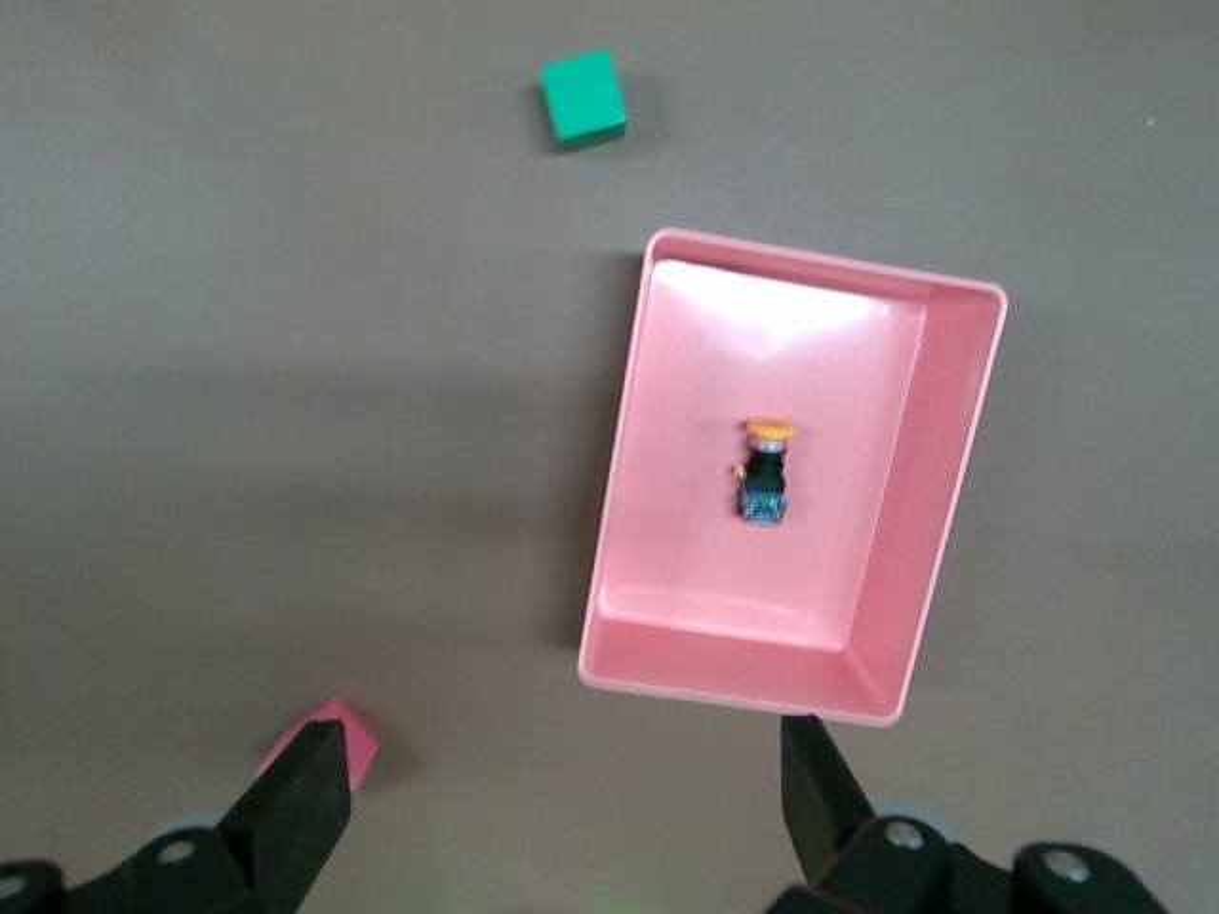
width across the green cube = 5.0 centimeters
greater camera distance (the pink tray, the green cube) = the pink tray
